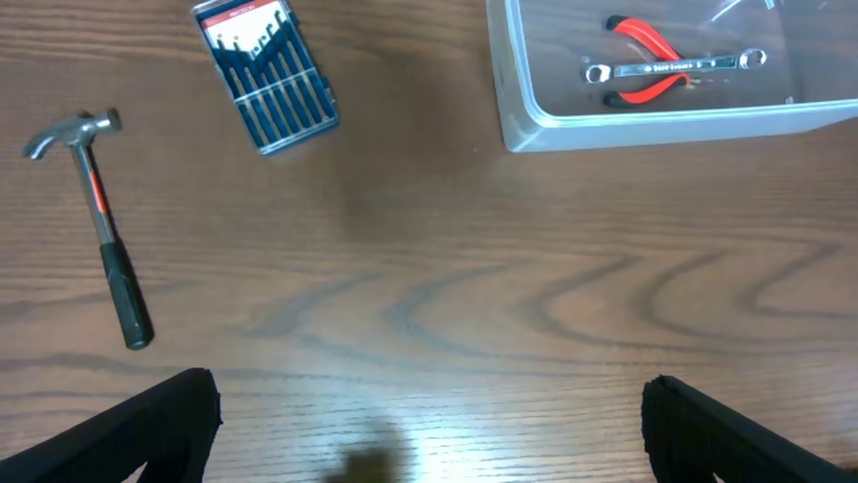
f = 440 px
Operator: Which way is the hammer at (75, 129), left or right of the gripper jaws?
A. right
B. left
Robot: B
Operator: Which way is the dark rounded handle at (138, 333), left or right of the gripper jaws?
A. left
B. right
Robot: A
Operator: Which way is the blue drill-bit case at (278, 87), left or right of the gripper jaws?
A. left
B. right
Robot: A
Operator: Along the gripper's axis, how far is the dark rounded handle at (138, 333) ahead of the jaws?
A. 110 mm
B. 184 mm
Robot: B
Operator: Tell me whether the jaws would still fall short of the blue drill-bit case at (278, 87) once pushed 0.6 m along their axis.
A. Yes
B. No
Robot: B
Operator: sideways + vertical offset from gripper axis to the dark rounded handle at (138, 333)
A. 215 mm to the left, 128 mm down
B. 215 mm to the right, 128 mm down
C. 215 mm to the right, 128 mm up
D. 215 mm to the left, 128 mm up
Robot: A
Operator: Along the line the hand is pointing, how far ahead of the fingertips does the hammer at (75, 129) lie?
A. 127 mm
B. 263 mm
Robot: B
